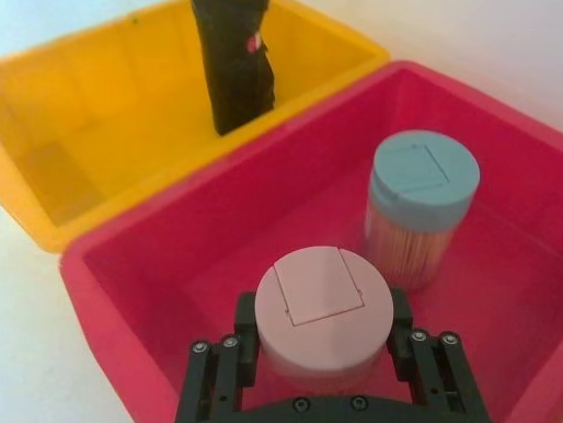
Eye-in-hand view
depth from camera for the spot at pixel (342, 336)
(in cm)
14.9
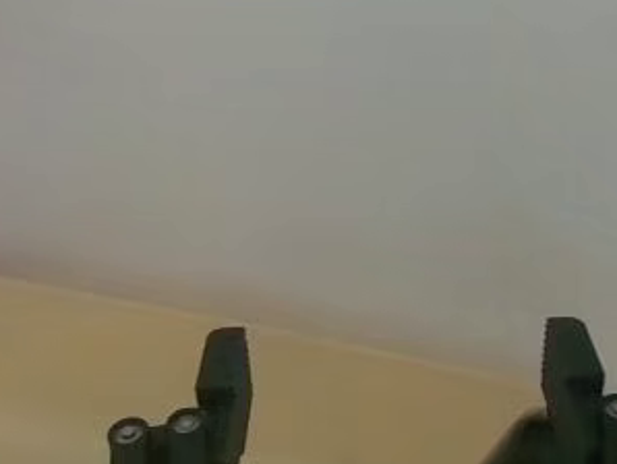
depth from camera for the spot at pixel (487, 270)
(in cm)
36.8
